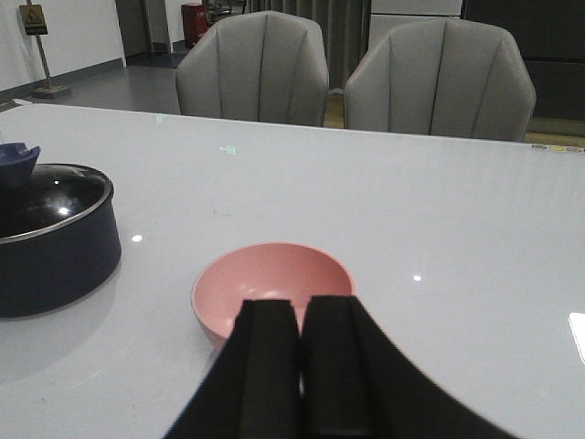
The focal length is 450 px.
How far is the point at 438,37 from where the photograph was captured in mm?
1224

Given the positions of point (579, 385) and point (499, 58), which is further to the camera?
point (499, 58)

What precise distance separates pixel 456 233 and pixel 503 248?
2.14 inches

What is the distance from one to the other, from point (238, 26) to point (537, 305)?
120.6 centimetres

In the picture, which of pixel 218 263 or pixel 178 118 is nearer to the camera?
pixel 218 263

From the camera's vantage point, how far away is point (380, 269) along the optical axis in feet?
1.623

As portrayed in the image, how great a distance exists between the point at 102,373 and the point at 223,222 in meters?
0.252

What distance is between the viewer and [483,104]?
1171mm

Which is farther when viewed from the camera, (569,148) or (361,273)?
(569,148)

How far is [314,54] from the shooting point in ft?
4.205

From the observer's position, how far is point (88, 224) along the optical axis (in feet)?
1.393

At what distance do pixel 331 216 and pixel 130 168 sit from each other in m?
0.356

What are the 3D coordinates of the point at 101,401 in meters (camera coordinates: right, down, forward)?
(-0.144, 0.147, 0.348)

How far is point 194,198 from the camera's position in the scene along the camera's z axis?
0.644 metres

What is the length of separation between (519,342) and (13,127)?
0.974 meters

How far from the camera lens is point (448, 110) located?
4.049 ft

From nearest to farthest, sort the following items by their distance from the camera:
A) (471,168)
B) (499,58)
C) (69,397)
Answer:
1. (69,397)
2. (471,168)
3. (499,58)

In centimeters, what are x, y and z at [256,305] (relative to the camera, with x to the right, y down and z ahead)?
(-0.8, 2.4, 11.2)

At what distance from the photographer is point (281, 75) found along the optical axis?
1.364 metres

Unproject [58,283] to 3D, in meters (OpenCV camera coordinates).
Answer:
(-0.215, 0.070, 0.423)

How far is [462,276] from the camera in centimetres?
48.3

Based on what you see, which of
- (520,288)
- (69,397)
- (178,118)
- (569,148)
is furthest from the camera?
(178,118)

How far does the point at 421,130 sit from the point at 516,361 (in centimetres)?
97.9
